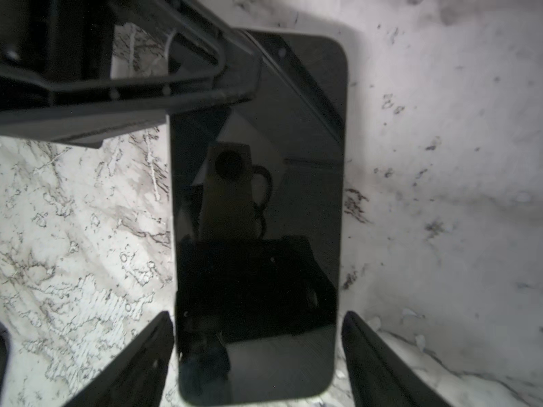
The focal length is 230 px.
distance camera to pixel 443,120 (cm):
9.7
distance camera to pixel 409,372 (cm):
6.6
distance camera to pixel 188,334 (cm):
9.1
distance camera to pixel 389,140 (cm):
10.2
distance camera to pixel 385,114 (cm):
10.1
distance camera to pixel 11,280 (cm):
17.7
